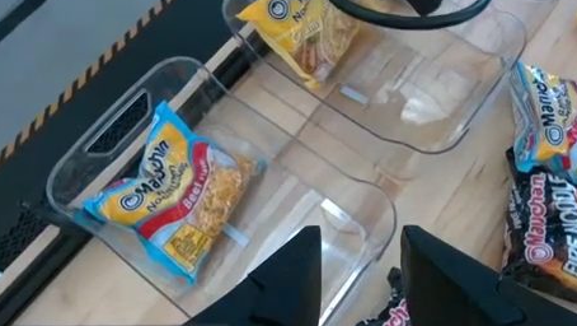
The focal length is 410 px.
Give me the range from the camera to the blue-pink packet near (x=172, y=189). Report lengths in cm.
Close to 37.9 cm.
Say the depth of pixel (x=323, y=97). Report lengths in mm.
Looks like 477 mm.
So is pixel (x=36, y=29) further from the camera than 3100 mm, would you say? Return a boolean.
False
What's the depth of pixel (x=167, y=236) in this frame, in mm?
Maybe 381 mm.
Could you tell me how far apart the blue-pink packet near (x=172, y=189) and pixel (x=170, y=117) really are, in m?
I'd say 0.076 m.
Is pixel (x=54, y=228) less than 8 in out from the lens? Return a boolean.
False
